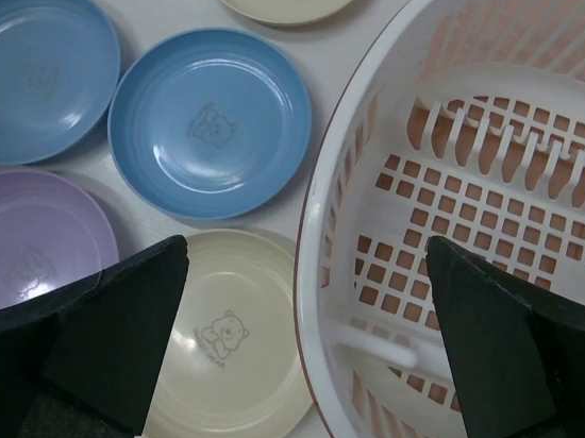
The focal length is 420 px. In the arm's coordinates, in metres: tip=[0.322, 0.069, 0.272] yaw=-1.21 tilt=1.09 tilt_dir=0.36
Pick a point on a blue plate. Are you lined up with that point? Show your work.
Blue plate: pixel (46, 50)
Where the gripper would land, going straight down: (312, 258)
Error right in the image ≈ -0.291 m
Error up in the image ≈ 0.226 m
Image right, in the arm's axes = (cos(yaw), sin(yaw)) = (cos(-1.21), sin(-1.21)) = (0.353, -0.936)
Image up, in the arm's axes = (-sin(yaw), cos(yaw)) = (0.936, 0.353)
Move = error right × image right + error up × image up = -0.291 × (0.353, -0.936) + 0.226 × (0.936, 0.353) = (0.109, 0.352) m
New position = tip + move = (0.322, 0.069) + (0.109, 0.352) = (0.431, 0.421) m
Length of the move = √(0.109² + 0.352²) = 0.368 m
Lined up (within 0.02 m)? 0.368 ≥ 0.02, so no
